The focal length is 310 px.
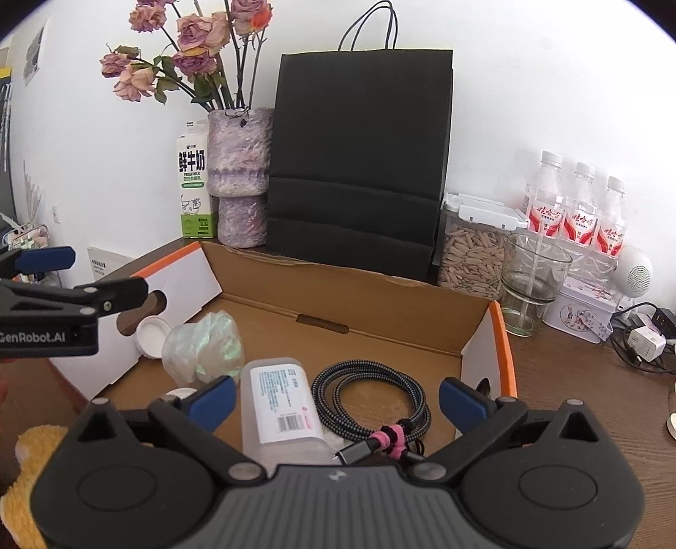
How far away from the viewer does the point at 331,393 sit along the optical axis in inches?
9.86

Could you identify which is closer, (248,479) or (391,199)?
(248,479)

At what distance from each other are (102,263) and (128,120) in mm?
585

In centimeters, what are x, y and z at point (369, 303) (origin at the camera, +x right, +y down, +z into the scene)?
(3.1, -0.2, 30.9)

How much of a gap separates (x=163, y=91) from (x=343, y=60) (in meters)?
0.30

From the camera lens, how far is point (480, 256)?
15.11 inches

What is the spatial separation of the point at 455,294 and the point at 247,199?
376 mm

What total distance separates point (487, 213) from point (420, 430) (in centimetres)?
28.1

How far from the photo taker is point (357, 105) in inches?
13.90

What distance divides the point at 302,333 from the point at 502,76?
18.85 inches

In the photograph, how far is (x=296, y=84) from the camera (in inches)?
14.47

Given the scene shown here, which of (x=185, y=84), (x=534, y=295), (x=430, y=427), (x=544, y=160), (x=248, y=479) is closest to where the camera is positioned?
(x=248, y=479)

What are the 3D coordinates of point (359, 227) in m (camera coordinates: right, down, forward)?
(0.029, -0.107, 0.429)

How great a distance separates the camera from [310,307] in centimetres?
33.8

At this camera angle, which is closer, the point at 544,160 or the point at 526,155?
the point at 544,160

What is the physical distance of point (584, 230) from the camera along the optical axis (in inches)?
13.95

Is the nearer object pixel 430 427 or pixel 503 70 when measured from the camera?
pixel 430 427

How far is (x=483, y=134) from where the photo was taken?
1.304 ft

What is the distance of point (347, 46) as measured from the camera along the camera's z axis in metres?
0.39

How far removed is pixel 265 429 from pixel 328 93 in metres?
0.41

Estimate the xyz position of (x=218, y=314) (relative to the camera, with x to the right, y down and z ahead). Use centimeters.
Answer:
(-9.5, 0.8, 23.6)

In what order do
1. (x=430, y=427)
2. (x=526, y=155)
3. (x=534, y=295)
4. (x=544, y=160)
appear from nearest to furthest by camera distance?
(x=430, y=427) < (x=534, y=295) < (x=544, y=160) < (x=526, y=155)

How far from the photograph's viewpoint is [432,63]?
285 mm
